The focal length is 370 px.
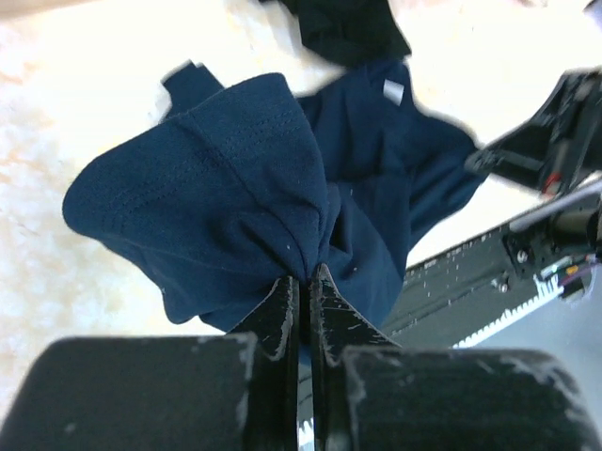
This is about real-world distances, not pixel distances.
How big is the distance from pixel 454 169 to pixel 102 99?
38.5 cm

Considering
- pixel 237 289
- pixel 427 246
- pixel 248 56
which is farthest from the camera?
pixel 427 246

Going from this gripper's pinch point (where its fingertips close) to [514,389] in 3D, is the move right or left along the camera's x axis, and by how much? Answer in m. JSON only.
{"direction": "right", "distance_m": 0.017}

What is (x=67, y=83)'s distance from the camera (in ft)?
1.22

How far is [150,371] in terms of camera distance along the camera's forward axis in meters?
0.03

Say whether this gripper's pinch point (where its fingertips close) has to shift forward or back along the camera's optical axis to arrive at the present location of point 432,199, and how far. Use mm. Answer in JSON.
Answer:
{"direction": "forward", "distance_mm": 259}

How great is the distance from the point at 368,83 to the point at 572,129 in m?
0.22

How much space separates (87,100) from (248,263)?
352 millimetres

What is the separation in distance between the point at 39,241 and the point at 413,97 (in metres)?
0.44

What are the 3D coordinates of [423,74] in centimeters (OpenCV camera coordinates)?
(15.9, -20.5, 49.3)

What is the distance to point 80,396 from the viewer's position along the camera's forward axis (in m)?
0.03

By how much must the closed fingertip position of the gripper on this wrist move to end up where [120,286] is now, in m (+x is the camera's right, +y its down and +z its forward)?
(-0.194, 0.043, 0.232)

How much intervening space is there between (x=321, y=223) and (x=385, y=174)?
0.909ft

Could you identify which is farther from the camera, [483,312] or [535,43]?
[535,43]

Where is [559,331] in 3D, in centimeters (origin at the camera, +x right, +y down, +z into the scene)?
(37.6, 15.6, 53.8)

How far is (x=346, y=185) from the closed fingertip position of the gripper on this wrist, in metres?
0.26

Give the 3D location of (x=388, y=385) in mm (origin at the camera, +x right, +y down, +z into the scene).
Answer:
(7, 14, 31)

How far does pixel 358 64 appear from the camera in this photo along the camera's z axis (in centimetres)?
44.4

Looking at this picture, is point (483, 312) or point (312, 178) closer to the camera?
point (312, 178)

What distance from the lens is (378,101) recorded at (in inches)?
16.88

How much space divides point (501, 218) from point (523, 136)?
22.7 cm

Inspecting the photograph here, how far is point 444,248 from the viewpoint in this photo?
492 mm

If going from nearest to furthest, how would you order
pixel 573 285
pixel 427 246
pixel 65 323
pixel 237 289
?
1. pixel 237 289
2. pixel 65 323
3. pixel 427 246
4. pixel 573 285

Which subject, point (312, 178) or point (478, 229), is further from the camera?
point (478, 229)

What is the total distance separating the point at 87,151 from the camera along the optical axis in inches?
14.80

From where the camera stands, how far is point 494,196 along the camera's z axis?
0.52 metres

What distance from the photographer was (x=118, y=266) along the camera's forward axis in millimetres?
381
